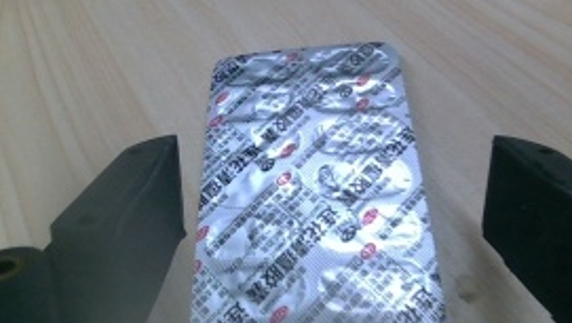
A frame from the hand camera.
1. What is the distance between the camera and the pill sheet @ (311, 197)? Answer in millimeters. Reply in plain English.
The camera is 115 millimeters from the pill sheet @ (311, 197).
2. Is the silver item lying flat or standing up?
Lying flat
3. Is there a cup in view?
No, there is no cup in view.
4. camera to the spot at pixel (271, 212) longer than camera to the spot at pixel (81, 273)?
Yes
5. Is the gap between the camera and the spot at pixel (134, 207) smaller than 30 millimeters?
No
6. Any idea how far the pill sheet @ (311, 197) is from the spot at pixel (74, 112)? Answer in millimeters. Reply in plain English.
That's roughly 90 millimeters.
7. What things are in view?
A silver blister pack, black gripper fingers and a wooden surface
